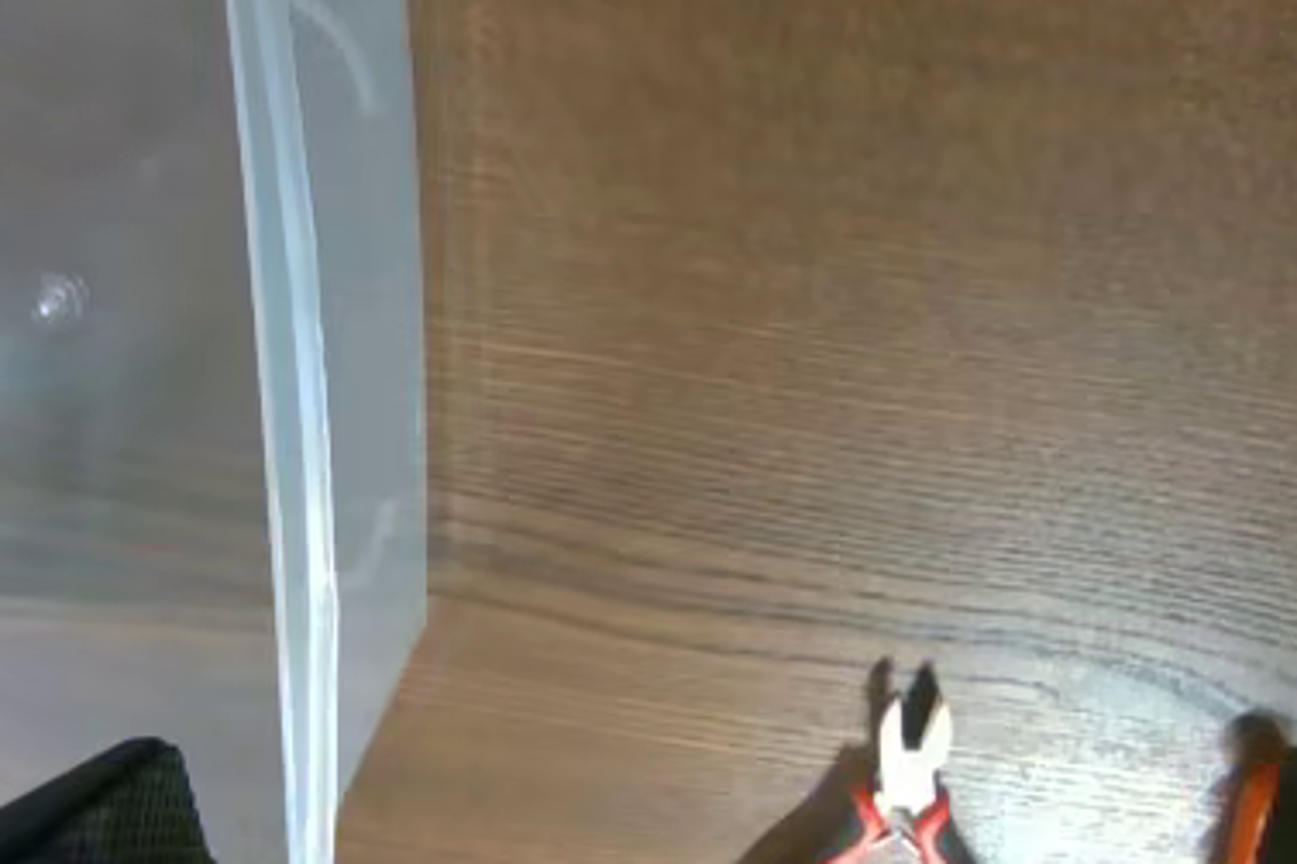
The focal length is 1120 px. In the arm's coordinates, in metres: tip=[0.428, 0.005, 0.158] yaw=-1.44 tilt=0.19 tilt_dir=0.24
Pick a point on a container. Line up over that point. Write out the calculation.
Container: at (29, 290)
Spot straight below the gripper: (739, 367)
Offset right in the image ≈ -0.165 m
Offset up in the image ≈ 0.017 m
Image right, in the arm's axes = (cos(yaw), sin(yaw)) = (cos(-1.44), sin(-1.44)) = (0.130, -0.991)
Image up, in the arm's axes = (-sin(yaw), cos(yaw)) = (0.991, 0.130)
Move = offset right × image right + offset up × image up = -0.165 × (0.130, -0.991) + 0.017 × (0.991, 0.130) = (-0.005, 0.166) m
New position = tip + move = (0.428, 0.005) + (-0.005, 0.166) = (0.423, 0.171) m
Length of the move = √((-0.005)² + 0.166²) = 0.166 m
Lined up before moving (within 0.02 m)? 0.166 ≥ 0.02, so no
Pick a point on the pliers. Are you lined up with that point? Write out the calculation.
Pliers: at (903, 810)
Spot straight below the gripper: (739, 367)
Offset right in the image ≈ 0.042 m
Offset up in the image ≈ -0.112 m
Image right, in the arm's axes = (cos(yaw), sin(yaw)) = (cos(-1.44), sin(-1.44)) = (0.130, -0.991)
Image up, in the arm's axes = (-sin(yaw), cos(yaw)) = (0.991, 0.130)
Move = offset right × image right + offset up × image up = 0.042 × (0.130, -0.991) + (-0.112) × (0.991, 0.130) = (-0.106, -0.056) m
New position = tip + move = (0.428, 0.005) + (-0.106, -0.056) = (0.322, -0.051) m
Length of the move = √((-0.106)² + (-0.056)²) = 0.120 m
Lined up (within 0.02 m)? 0.120 ≥ 0.02, so no
